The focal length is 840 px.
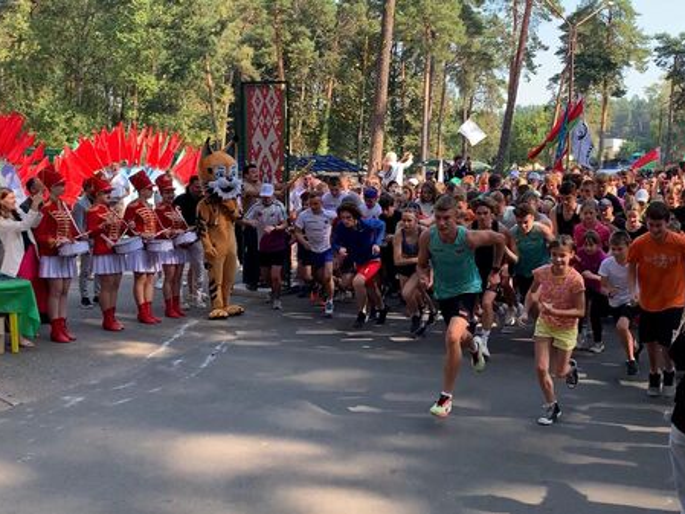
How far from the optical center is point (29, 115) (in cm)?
4468

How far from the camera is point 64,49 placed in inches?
1706

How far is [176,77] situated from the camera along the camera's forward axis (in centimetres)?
4762

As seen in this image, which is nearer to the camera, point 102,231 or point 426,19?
point 102,231

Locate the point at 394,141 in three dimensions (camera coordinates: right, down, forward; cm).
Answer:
(379, -847, 6096)

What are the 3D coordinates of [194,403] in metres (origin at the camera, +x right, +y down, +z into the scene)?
(-1.27, 1.26, 7.25)

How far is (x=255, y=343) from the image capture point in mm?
9805

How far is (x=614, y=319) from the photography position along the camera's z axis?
11725 mm

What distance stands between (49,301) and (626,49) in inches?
2441

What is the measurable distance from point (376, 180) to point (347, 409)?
1093 centimetres

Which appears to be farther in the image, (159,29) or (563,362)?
(159,29)

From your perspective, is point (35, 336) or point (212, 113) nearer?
point (35, 336)

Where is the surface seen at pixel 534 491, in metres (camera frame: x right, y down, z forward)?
(1.22, 1.49, 5.27)

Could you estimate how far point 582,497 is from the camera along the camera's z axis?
17.0 feet

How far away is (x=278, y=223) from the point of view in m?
12.3

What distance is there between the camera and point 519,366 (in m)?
8.82

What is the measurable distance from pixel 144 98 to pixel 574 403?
42.5m

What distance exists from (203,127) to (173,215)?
140ft

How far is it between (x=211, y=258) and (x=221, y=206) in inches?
27.7

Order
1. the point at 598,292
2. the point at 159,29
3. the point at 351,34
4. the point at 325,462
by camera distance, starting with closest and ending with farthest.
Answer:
the point at 325,462 < the point at 598,292 < the point at 159,29 < the point at 351,34

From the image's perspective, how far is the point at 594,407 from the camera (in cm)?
724

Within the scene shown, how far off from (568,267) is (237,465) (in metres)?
3.25

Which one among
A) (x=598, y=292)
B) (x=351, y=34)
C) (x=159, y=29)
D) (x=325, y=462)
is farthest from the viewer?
(x=351, y=34)
